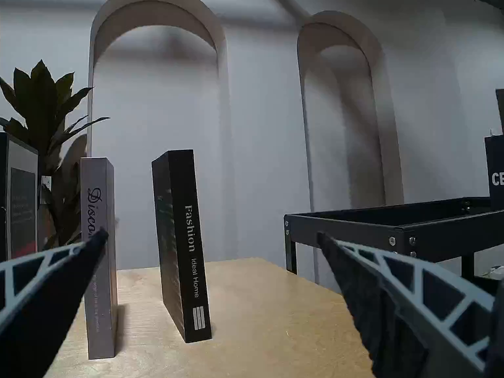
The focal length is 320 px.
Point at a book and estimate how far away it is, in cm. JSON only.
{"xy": [96, 169], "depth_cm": 37.4}
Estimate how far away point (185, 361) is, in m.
0.35
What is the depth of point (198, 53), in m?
2.07
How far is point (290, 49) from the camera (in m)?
2.06
